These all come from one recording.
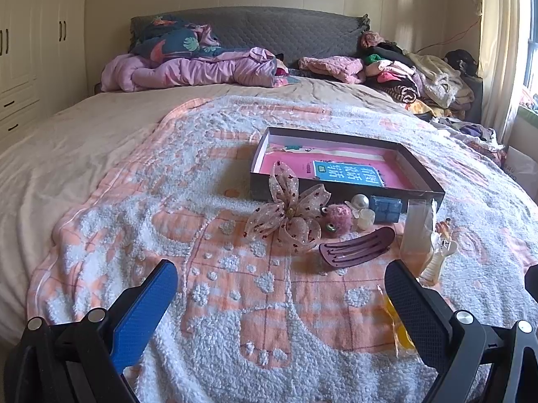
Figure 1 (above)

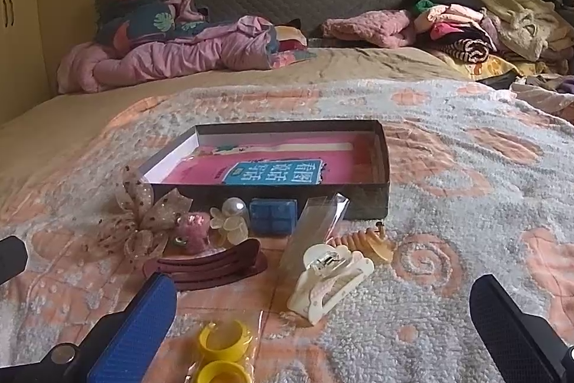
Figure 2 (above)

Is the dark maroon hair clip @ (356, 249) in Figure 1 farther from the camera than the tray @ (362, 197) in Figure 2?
no
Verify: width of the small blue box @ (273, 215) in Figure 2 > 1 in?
yes
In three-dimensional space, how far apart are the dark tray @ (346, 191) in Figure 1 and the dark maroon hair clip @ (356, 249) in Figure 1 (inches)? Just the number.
3.5
